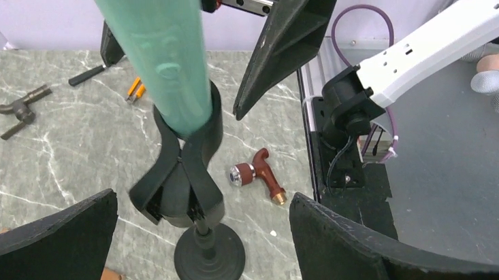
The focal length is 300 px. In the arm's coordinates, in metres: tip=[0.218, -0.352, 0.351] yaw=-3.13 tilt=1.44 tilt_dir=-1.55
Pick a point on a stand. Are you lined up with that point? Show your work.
Stand: pixel (176, 194)
Going straight down, the gripper lands at: (204, 207)
Error right in the picture ≈ -0.016 m
Error up in the picture ≈ 0.008 m
Picture right, in the arm's axes = (cos(yaw), sin(yaw)) = (cos(-3.13), sin(-3.13)) = (-1.000, -0.012)
Picture up, in the arm's axes = (-sin(yaw), cos(yaw)) = (0.012, -1.000)
Move = error right · picture right + error up · picture up = -0.016 · (-1.000, -0.012) + 0.008 · (0.012, -1.000) = (0.016, -0.008) m
Goal = tip + move = (0.218, -0.352) + (0.016, -0.008) = (0.234, -0.360) m
Length of the move = √(0.016² + (-0.008)²) = 0.018 m
Lined up (within 0.02 m)? 0.018 < 0.02, so yes
